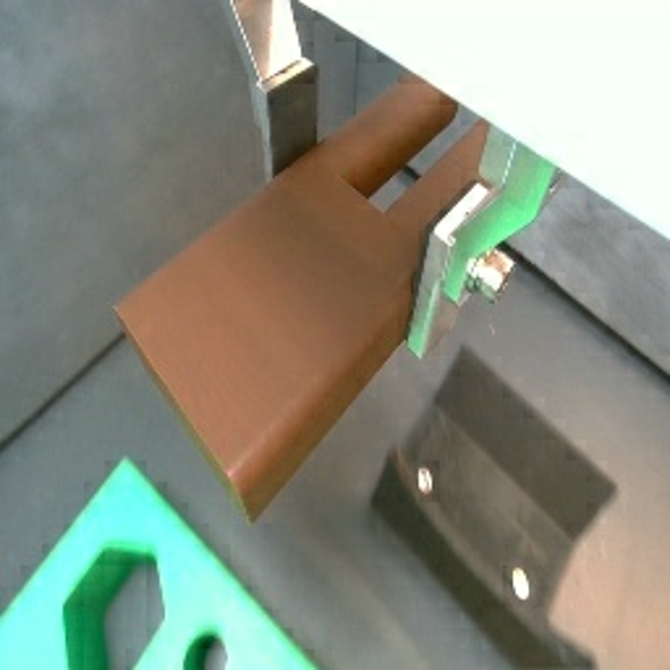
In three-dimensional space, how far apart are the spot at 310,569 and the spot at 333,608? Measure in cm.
roughly 2.3cm
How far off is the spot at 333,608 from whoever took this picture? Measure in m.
roughly 0.260m
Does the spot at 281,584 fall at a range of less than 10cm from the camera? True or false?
false
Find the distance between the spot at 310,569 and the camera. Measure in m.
roughly 0.268m
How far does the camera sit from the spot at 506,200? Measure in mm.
roughly 108mm
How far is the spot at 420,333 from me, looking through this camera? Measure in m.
roughly 0.132m
